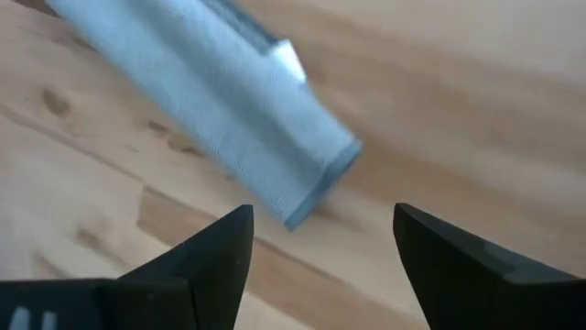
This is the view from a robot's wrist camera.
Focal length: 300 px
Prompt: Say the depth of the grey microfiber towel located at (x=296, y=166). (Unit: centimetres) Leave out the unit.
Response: 14.4

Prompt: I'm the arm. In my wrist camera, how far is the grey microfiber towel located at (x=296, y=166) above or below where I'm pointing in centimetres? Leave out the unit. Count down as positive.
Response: -0.5

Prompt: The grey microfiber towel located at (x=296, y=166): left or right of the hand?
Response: left

